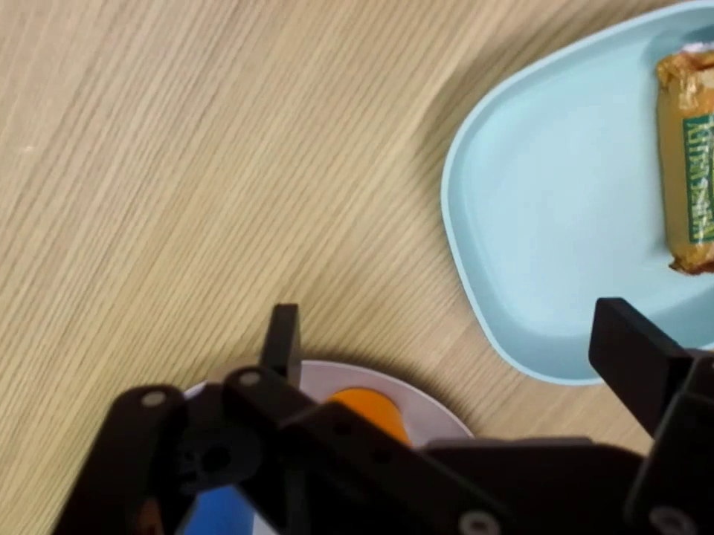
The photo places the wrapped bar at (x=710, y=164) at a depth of 27.7 cm.
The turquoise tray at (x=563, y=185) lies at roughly 30.3 cm from the camera.
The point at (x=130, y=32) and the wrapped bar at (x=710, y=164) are 29.7 cm apart.
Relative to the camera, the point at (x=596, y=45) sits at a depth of 26.7 cm.
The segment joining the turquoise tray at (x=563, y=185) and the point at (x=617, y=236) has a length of 4.6 cm.
